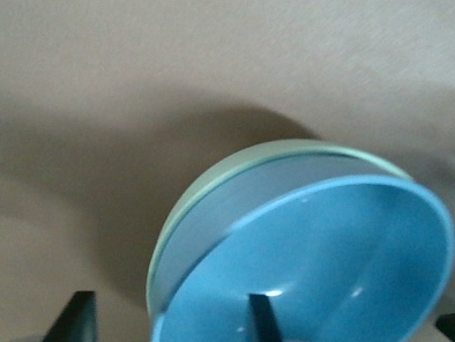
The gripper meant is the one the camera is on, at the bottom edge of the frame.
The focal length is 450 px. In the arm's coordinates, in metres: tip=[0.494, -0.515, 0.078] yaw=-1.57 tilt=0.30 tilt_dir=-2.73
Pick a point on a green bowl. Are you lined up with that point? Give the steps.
Green bowl: at (198, 190)
Spot straight below the gripper: (160, 226)
Gap right in the picture ≈ 0.014 m
Gap up in the picture ≈ 0.043 m
Picture right, in the arm's axes = (cos(yaw), sin(yaw)) = (cos(-1.57), sin(-1.57)) = (0.001, -1.000)
Picture up, in the arm's axes = (-sin(yaw), cos(yaw)) = (1.000, 0.001)
Move = gap right * picture right + gap up * picture up = 0.014 * (0.001, -1.000) + 0.043 * (1.000, 0.001) = (0.043, -0.014) m
New position = tip + move = (0.494, -0.515) + (0.043, -0.014) = (0.537, -0.529) m
Length of the move = sqrt(0.043^2 + (-0.014)^2) = 0.045 m
Lined up (within 0.02 m)? 0.045 >= 0.02, so no
